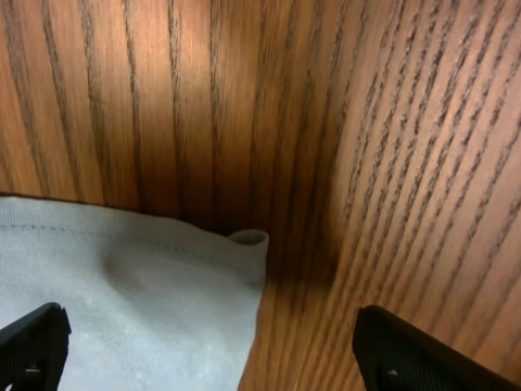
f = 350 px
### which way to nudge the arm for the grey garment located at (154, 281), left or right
Left, judging by the image.

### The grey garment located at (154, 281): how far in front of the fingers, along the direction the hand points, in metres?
Something like 0.02 m.

